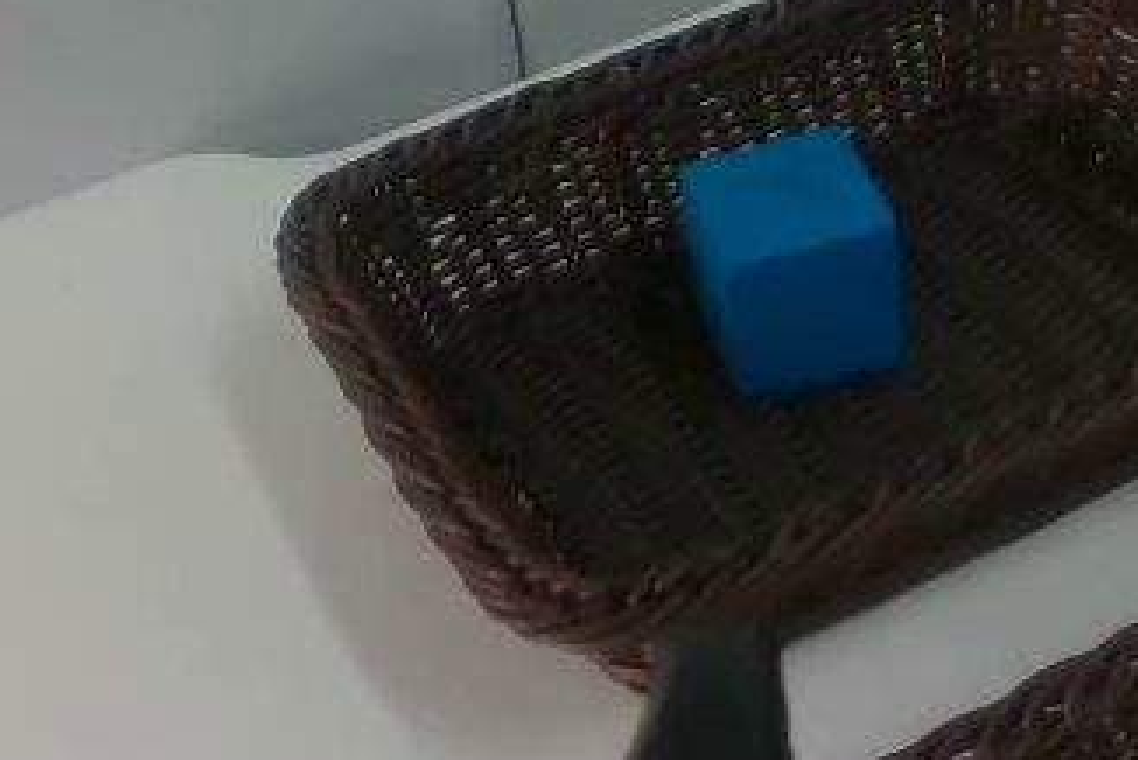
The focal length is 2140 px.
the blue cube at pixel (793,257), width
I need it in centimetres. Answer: Approximately 5.5 cm.
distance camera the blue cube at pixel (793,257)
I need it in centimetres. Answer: Approximately 56.9 cm.
